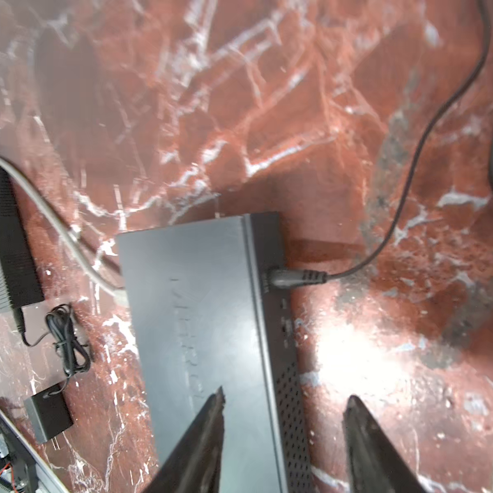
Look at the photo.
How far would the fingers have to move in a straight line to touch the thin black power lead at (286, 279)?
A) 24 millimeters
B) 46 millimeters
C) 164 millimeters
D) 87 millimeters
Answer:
B
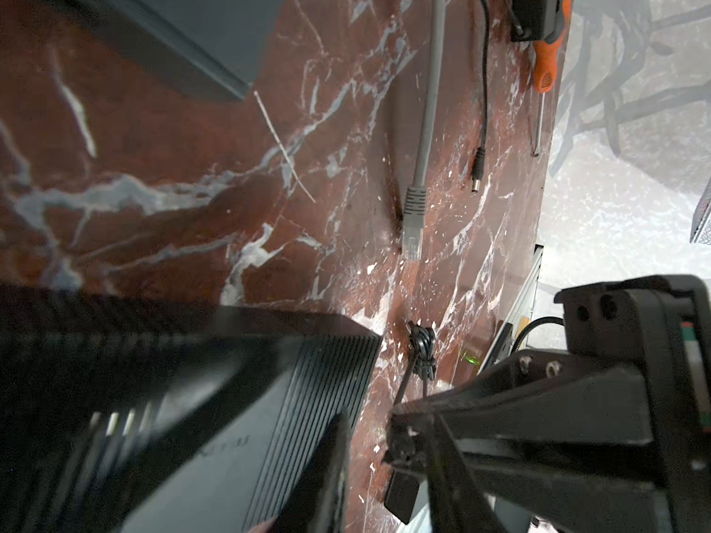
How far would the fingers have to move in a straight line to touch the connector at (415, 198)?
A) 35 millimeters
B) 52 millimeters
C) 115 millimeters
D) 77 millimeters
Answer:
C
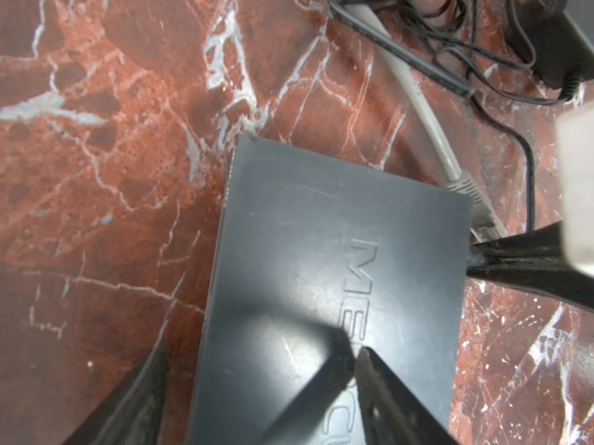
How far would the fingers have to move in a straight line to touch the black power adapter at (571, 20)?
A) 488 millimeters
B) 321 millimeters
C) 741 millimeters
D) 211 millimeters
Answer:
D
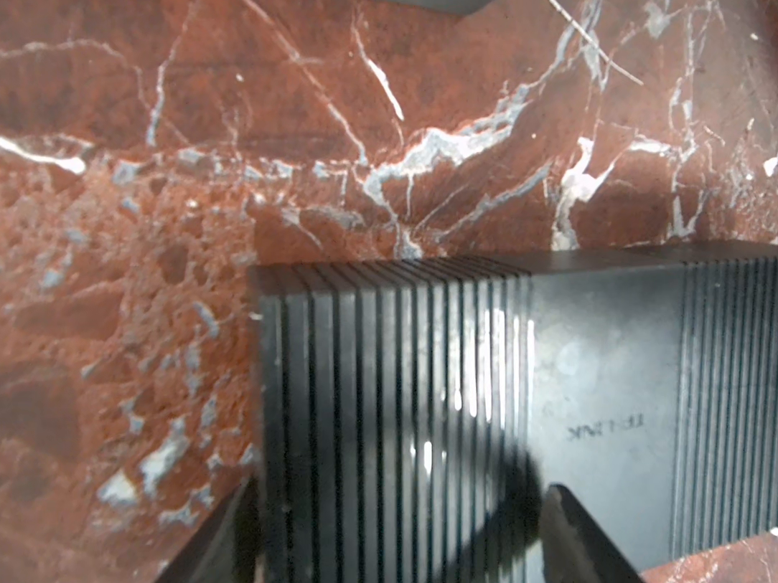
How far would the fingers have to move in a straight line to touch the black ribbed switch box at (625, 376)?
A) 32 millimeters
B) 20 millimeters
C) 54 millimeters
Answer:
C
